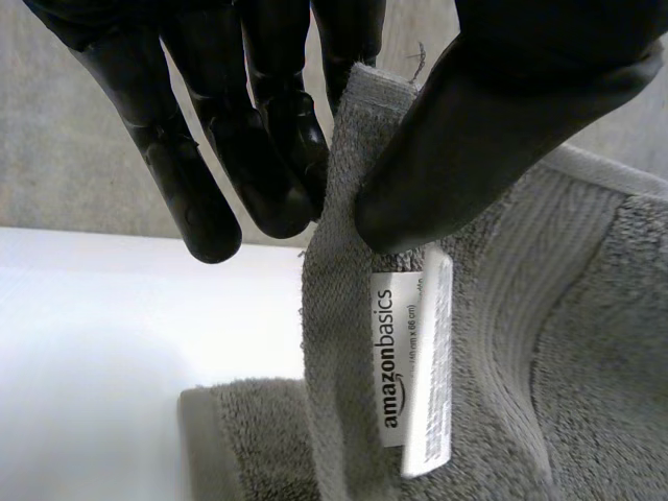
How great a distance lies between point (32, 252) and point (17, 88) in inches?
7.73

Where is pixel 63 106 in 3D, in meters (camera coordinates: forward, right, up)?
(0.493, -0.330, 0.179)

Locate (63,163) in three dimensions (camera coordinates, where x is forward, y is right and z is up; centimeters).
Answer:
(51.0, -34.1, 11.4)

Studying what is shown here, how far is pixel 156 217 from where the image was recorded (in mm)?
571

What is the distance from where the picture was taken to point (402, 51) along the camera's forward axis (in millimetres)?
647

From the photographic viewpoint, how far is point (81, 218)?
53.5 centimetres

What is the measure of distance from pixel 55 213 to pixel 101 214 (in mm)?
52

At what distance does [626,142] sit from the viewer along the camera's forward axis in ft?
3.03

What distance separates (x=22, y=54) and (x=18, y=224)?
201mm

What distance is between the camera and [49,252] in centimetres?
44.9

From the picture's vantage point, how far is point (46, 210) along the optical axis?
0.52 meters

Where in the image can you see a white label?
[412, 360]

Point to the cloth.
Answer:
[344, 271]

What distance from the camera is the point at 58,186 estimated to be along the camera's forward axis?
515mm

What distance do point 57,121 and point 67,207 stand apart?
0.11 meters

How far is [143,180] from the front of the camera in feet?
1.81
